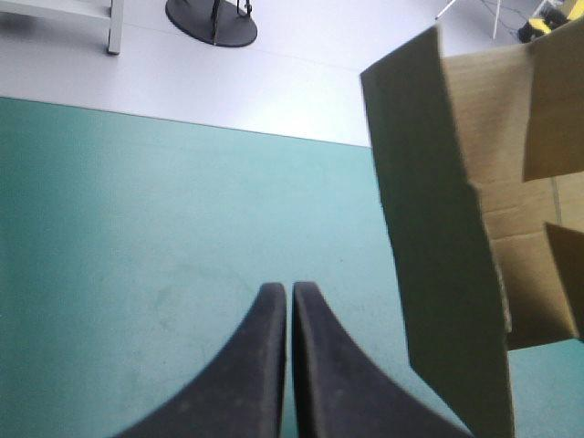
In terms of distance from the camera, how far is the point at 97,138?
0.534m

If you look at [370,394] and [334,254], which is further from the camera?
[334,254]

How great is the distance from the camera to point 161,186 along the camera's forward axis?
51.7 centimetres

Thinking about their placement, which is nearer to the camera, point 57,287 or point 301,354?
point 301,354

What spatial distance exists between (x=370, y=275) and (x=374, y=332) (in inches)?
2.92

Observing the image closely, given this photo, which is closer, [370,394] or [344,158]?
[370,394]

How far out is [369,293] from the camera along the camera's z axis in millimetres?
515

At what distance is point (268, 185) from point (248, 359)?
0.501 m

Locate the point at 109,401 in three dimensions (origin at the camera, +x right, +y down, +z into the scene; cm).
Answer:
(-14.0, 16.1, 35.6)

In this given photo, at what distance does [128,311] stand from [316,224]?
0.799 feet

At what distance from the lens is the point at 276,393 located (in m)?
0.073

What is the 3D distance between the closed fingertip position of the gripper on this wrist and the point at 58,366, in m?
0.320

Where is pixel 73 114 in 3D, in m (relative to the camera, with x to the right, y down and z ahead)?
(-0.259, -0.099, 0.549)

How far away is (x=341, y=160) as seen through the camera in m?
0.669

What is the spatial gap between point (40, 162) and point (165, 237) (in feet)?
0.515

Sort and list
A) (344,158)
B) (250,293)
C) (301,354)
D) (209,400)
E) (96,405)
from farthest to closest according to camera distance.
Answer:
(344,158)
(250,293)
(96,405)
(301,354)
(209,400)

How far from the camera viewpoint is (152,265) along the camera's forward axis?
0.447 m

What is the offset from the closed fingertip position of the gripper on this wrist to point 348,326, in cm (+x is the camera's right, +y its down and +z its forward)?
(6.1, 10.5, 35.5)

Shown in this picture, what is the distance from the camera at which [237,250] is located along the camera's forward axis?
1.622 feet

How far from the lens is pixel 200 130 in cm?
60.6

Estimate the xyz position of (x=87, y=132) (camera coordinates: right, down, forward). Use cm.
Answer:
(-23.7, -7.5, 53.5)

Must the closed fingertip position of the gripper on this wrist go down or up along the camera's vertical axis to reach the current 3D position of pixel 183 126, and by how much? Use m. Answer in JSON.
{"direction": "up", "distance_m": 0.125}

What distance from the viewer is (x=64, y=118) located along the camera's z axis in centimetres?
53.9

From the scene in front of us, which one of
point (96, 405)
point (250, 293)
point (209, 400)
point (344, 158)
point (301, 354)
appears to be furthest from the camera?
point (344, 158)

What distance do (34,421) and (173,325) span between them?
0.407 ft

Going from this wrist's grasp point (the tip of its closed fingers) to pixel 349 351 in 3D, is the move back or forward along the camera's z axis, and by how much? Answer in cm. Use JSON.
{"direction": "back", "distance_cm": 3.7}
